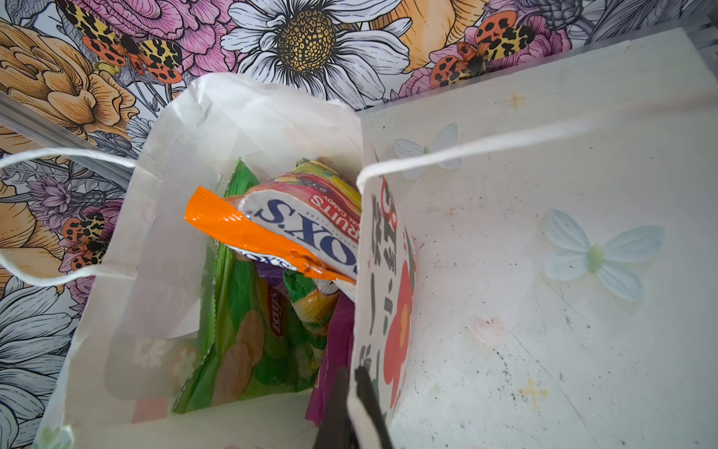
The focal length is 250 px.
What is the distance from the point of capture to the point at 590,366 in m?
0.252

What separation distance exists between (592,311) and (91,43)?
784 mm

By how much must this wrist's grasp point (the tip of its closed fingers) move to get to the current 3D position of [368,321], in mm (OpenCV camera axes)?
(8, -19, 6)

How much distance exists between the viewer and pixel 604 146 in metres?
0.316

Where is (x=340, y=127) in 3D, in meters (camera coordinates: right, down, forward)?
(-0.007, -0.068, 0.166)

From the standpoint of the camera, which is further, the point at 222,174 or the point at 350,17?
the point at 350,17

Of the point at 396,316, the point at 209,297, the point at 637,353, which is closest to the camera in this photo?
the point at 396,316

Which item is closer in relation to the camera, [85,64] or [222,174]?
[222,174]

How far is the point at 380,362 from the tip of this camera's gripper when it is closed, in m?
0.034

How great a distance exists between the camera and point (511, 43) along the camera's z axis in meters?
0.393

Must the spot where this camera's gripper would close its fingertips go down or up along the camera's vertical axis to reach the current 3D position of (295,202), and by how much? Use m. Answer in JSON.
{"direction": "up", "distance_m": 0.068}

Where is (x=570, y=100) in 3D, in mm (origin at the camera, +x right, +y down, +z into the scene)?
(305, -180, 351)

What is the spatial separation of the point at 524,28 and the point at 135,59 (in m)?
0.626

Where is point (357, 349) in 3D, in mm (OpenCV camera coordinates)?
(2, 37, 89)

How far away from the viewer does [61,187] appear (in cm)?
59.1

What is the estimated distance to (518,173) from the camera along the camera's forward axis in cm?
34.1

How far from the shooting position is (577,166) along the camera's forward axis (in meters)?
0.319

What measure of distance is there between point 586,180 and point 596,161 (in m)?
0.028

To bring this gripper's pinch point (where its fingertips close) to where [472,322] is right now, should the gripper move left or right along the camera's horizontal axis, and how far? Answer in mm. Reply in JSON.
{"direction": "right", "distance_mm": 145}

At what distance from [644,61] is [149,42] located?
717 millimetres

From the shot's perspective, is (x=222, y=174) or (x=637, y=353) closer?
(x=222, y=174)

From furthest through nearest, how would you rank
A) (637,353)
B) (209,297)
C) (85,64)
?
(85,64)
(637,353)
(209,297)

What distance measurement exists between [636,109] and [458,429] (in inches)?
16.75

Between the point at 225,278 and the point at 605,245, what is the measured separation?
1.284ft

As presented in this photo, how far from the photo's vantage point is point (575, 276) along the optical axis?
0.281 m

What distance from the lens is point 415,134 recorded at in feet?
1.381

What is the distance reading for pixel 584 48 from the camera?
0.379 metres
